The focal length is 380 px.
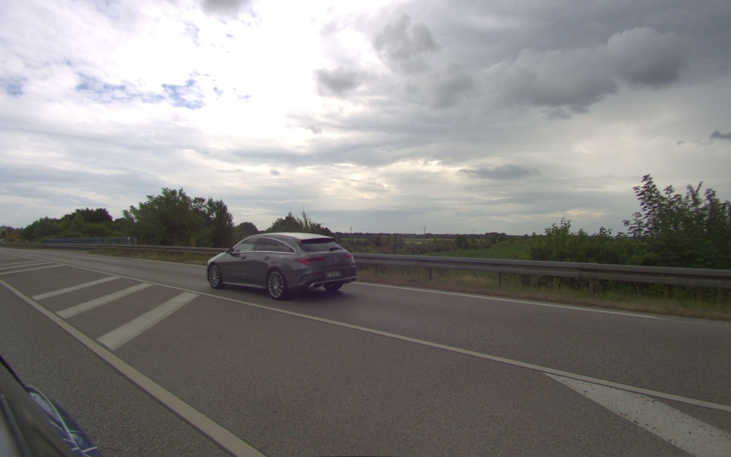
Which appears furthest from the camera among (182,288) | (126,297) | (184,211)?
(184,211)

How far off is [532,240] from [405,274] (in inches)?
181

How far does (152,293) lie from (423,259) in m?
7.04

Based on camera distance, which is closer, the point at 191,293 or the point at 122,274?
the point at 191,293

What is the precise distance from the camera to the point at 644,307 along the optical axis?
22.0 feet

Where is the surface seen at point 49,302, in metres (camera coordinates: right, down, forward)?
(-6.80, 1.61, 8.32)

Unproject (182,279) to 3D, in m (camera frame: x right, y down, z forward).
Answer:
(-5.78, 1.66, 12.42)

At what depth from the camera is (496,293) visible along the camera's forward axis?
27.6 feet

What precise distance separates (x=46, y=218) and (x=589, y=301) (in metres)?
83.3

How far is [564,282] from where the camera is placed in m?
9.05

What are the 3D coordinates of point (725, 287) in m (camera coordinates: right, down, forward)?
(6.33, 1.02, 6.59)

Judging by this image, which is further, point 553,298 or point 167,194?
point 167,194

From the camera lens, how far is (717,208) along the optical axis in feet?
29.9

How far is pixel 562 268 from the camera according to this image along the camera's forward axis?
8.07 m

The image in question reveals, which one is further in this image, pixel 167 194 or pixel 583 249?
pixel 167 194

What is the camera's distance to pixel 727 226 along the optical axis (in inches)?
331

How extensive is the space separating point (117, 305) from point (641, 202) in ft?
40.8

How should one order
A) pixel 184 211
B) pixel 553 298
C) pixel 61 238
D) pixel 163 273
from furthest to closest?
pixel 61 238 → pixel 184 211 → pixel 163 273 → pixel 553 298

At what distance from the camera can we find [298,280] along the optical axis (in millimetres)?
7524

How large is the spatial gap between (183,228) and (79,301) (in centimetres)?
2102

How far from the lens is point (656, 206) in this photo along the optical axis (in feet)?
30.7

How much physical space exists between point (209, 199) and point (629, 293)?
1258 inches

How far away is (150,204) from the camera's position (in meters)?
32.3
